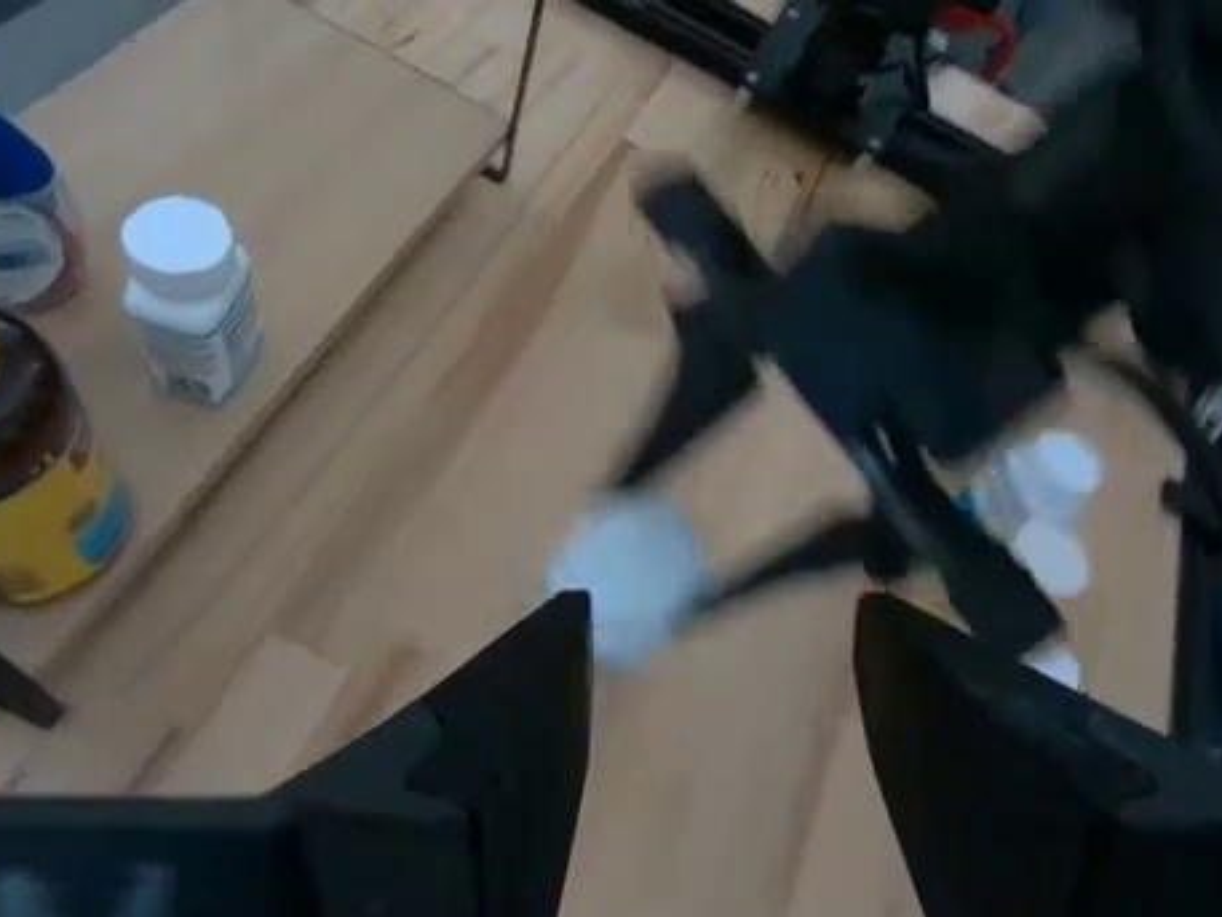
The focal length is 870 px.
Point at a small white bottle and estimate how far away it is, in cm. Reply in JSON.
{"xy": [188, 298], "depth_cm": 34.0}
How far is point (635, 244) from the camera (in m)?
0.581
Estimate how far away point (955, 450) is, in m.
0.221
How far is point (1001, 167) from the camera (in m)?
0.235
